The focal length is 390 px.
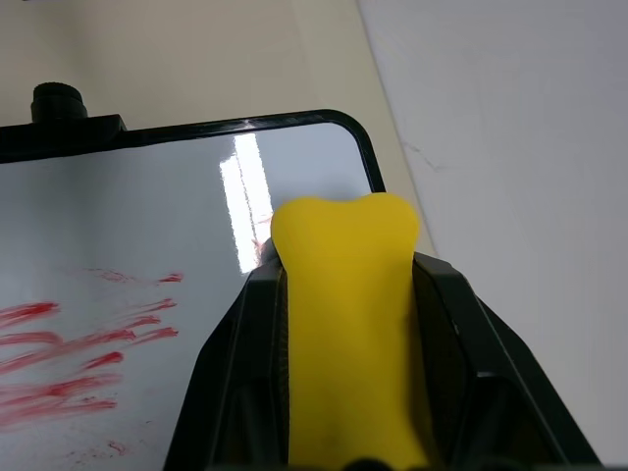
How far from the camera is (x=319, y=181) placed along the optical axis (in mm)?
110

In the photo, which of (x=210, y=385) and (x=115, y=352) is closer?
(x=210, y=385)

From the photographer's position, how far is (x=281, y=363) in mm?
66

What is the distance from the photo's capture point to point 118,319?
0.091 meters

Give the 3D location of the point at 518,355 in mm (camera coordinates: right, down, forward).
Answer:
(35, 20, 64)

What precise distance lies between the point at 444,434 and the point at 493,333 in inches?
0.85

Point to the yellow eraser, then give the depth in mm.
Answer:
(345, 295), 87 mm

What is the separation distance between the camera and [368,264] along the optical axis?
0.090 metres

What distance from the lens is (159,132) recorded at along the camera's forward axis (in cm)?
10.1

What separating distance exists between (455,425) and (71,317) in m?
0.085

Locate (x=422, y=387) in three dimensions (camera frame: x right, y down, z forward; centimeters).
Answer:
(2.4, 3.2, 8.1)

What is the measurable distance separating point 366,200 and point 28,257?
0.265 feet

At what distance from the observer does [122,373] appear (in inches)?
3.48

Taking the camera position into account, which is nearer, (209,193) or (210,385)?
(210,385)

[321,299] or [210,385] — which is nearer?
[210,385]

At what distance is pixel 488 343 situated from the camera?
0.212 feet

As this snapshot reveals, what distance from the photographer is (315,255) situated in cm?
9.0
